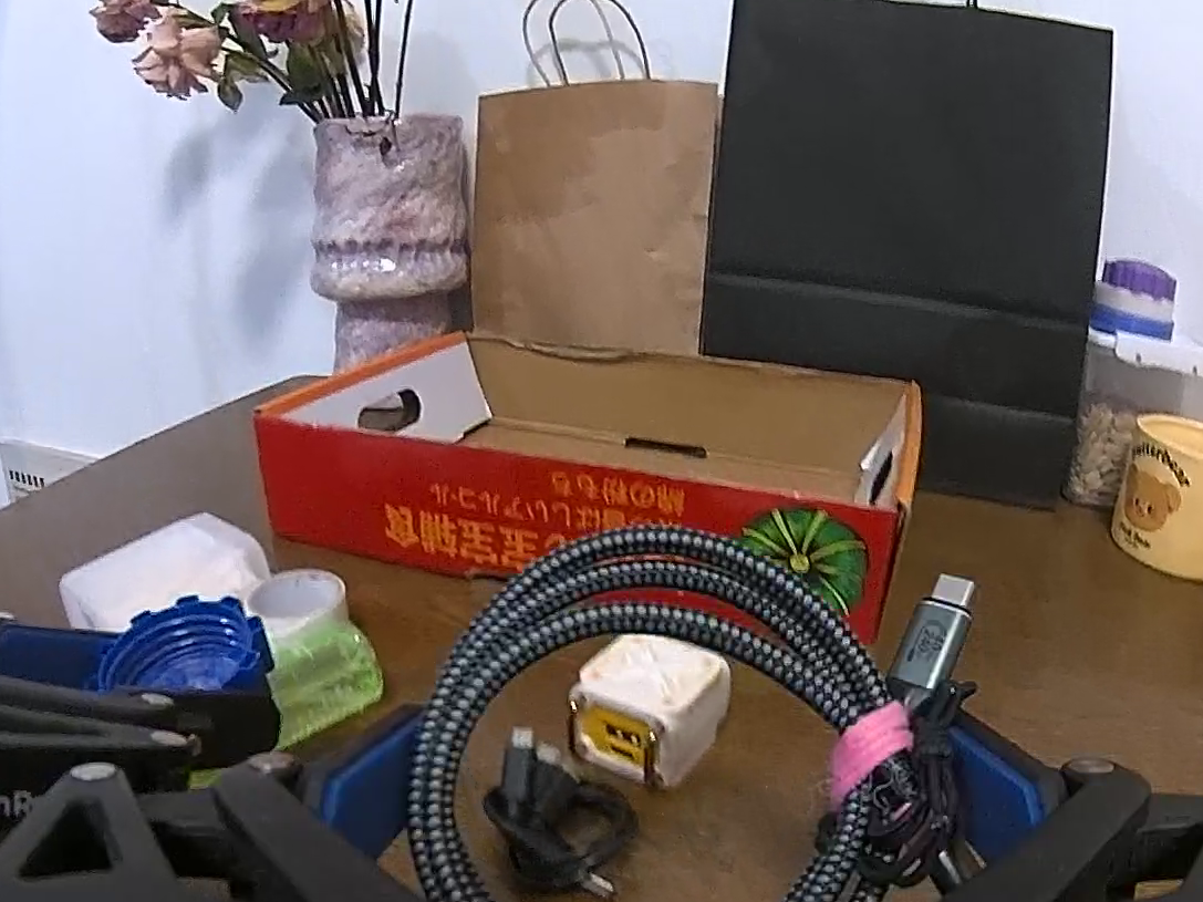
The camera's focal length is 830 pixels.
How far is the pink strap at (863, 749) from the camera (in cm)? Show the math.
True span ≈ 1.7 cm
Edges: (830, 778), (907, 713)
Apparent span = √((907 − 830)² + (778 − 713)²) = 101 px
Depth = focal length × true span / apparent span = 830 × 1.7 / 101 = 14.0 cm
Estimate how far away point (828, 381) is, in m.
0.525
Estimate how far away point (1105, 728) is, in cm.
30.0
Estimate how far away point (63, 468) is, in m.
0.959
